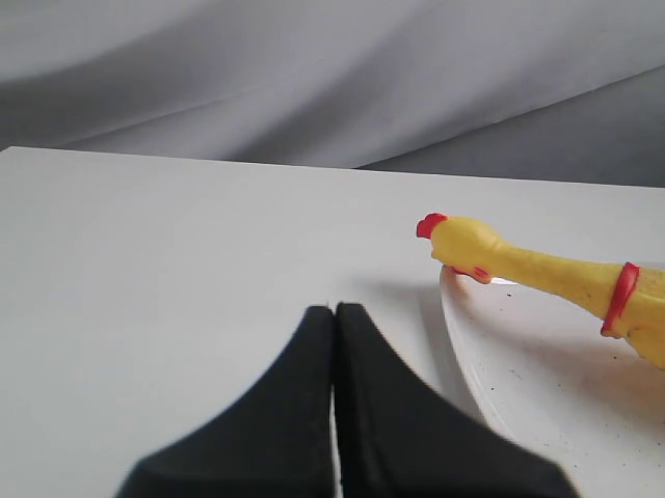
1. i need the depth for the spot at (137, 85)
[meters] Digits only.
0.777
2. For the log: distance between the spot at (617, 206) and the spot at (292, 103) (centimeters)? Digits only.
46.4
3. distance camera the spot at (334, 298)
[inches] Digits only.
16.6
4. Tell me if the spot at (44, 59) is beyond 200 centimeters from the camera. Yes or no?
No.
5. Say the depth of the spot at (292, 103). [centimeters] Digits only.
78.6
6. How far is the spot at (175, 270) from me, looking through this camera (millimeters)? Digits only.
448
